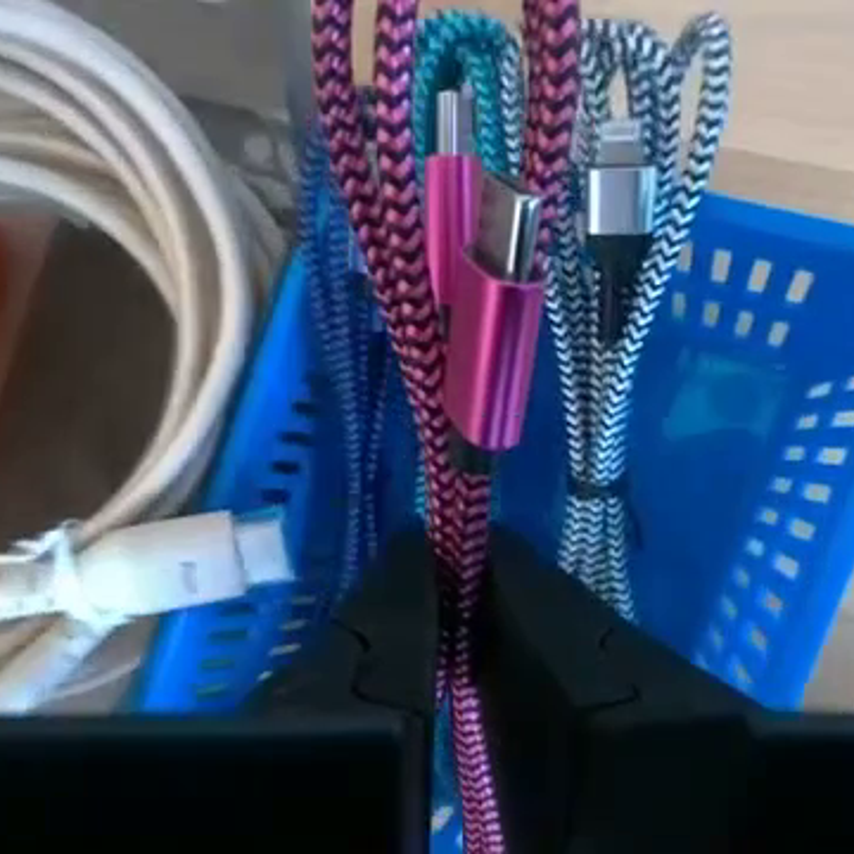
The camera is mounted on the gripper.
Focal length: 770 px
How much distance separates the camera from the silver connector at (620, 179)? About 10.8 cm.
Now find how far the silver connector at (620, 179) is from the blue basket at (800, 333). Around 7.1 cm, point to point.
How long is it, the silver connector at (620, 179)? Approximately 1.6 cm.
